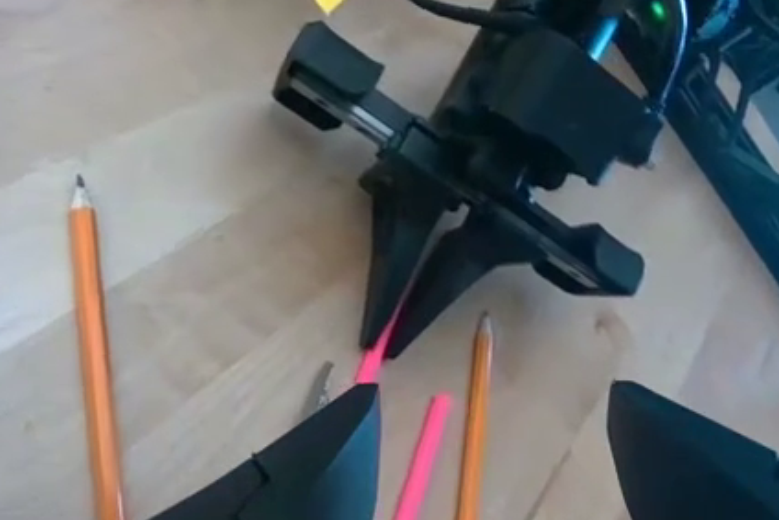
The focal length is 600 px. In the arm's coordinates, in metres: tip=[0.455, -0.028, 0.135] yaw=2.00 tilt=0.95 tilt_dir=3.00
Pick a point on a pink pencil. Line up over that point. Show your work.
Pink pencil: pixel (412, 495)
Going straight down, the gripper lands at: (241, 486)
Error right in the picture ~ 0.071 m
Error up in the picture ~ 0.002 m
Picture right, in the arm's axes = (cos(yaw), sin(yaw)) = (cos(2.00), sin(2.00)) = (-0.416, 0.909)
Picture up, in the arm's axes = (-sin(yaw), cos(yaw)) = (-0.909, -0.416)
Move = error right * picture right + error up * picture up = 0.071 * (-0.416, 0.909) + 0.002 * (-0.909, -0.416) = (-0.031, 0.064) m
New position = tip + move = (0.455, -0.028) + (-0.031, 0.064) = (0.424, 0.036) m
Distance to move = sqrt((-0.031)**2 + 0.064**2) = 0.071 m
Lined up already (within 0.02 m)? 0.071 >= 0.02, so no
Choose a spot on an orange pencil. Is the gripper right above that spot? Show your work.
Orange pencil: pixel (81, 217)
Going straight down, the gripper lands at: (241, 486)
Error right in the picture ~ -0.068 m
Error up in the picture ~ 0.084 m
Picture right, in the arm's axes = (cos(yaw), sin(yaw)) = (cos(2.00), sin(2.00)) = (-0.416, 0.909)
Picture up, in the arm's axes = (-sin(yaw), cos(yaw)) = (-0.909, -0.416)
Move = error right * picture right + error up * picture up = -0.068 * (-0.416, 0.909) + 0.084 * (-0.909, -0.416) = (-0.048, -0.097) m
New position = tip + move = (0.455, -0.028) + (-0.048, -0.097) = (0.407, -0.125) m
Distance to move = sqrt((-0.048)**2 + (-0.097)**2) = 0.108 m
Lined up (within 0.02 m)? 0.108 >= 0.02, so no
